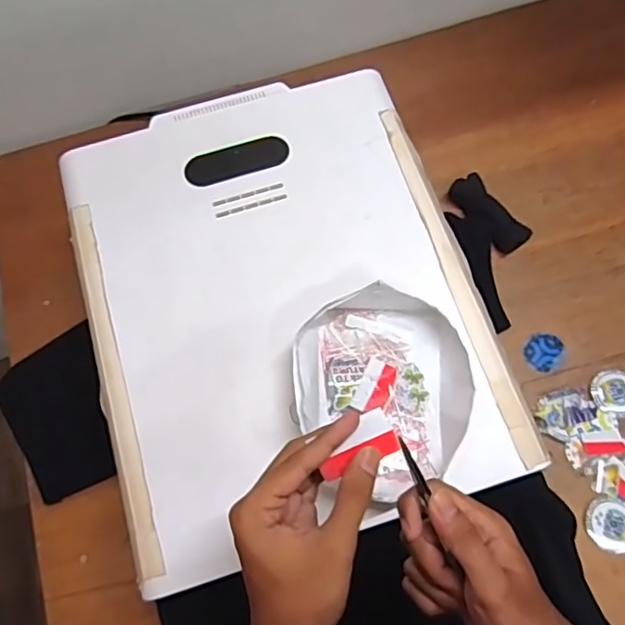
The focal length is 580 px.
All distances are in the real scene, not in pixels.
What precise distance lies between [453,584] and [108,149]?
59.0 cm

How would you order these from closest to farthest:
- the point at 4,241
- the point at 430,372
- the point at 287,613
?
the point at 287,613 < the point at 430,372 < the point at 4,241

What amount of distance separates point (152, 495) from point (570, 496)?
0.487 metres

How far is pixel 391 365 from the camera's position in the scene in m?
0.581

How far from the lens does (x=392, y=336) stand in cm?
59.4

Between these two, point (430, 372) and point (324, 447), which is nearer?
point (324, 447)

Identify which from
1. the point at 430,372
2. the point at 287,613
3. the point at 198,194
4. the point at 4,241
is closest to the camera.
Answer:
the point at 287,613

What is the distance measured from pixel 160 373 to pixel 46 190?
0.455m

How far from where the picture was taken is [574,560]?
2.147ft

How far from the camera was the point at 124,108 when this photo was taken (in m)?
1.045

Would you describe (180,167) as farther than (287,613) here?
Yes

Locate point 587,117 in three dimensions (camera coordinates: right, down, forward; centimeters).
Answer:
(41.7, -29.5, 88.4)

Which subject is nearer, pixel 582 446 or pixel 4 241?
pixel 582 446

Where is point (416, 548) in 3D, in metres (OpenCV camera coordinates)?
(0.068, 0.154, 0.382)

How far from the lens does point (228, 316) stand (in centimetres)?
61.3

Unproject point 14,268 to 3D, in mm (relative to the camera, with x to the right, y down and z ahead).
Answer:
(-423, -62, 828)

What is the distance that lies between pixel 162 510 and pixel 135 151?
1.343 feet

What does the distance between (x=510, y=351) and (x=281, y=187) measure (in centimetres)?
36.9

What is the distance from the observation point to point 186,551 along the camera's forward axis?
21.15 inches

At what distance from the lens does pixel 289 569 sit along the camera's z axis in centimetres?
34.2

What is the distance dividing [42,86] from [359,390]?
77.6cm

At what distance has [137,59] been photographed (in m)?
1.029

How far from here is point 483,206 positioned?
2.685ft
